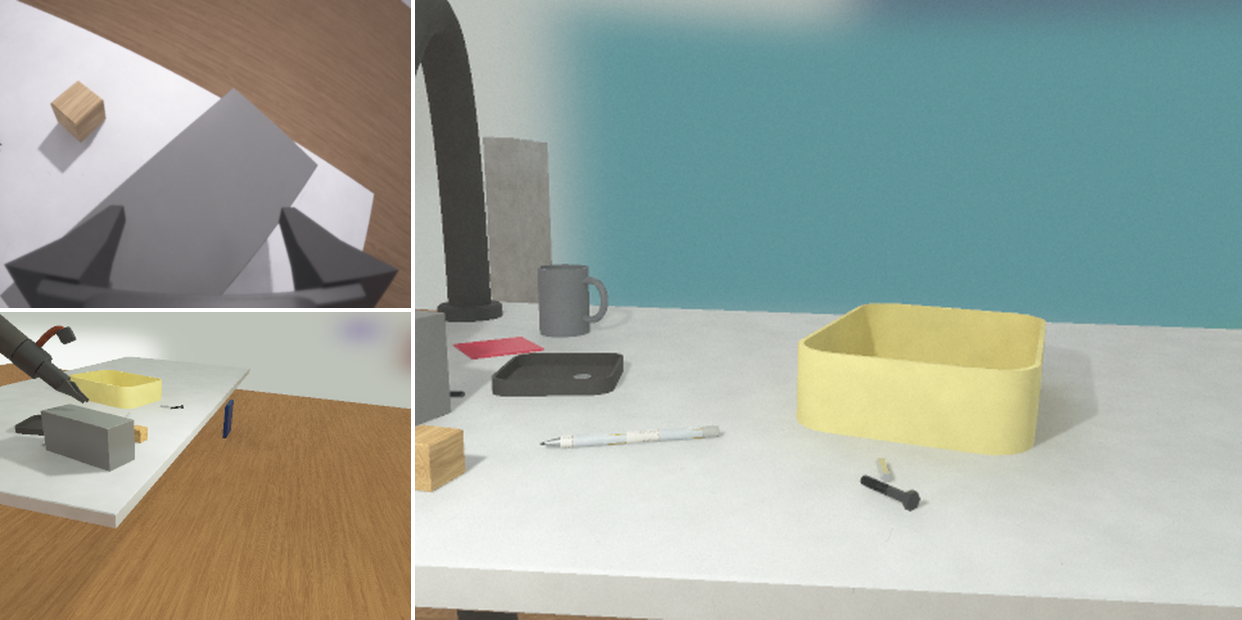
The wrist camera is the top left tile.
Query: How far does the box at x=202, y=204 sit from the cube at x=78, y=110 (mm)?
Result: 142 millimeters
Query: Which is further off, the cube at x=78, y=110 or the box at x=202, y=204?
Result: The cube
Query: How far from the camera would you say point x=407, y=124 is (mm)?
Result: 1670 millimeters
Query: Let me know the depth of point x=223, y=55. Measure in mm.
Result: 1439 millimeters
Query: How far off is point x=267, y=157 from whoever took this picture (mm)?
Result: 175 millimeters
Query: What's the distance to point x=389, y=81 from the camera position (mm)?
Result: 1821 millimeters
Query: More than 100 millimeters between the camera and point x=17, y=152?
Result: Yes
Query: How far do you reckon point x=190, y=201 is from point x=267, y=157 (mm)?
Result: 58 millimeters
